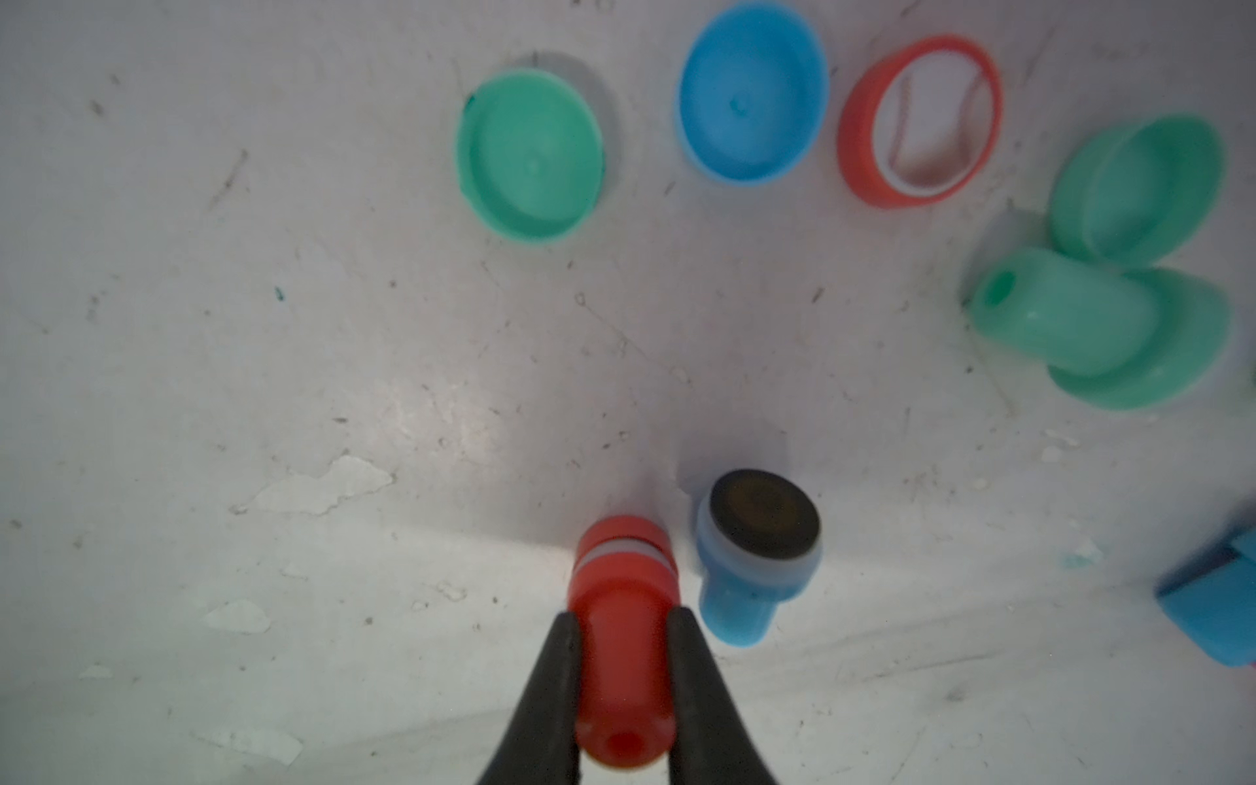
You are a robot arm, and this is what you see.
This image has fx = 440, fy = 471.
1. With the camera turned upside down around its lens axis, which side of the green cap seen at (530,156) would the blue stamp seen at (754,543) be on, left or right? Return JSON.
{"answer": "left"}
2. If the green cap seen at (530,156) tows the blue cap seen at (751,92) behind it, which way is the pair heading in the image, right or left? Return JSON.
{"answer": "left"}
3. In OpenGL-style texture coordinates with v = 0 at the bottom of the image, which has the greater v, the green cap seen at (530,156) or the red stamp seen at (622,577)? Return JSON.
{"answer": "the green cap"}
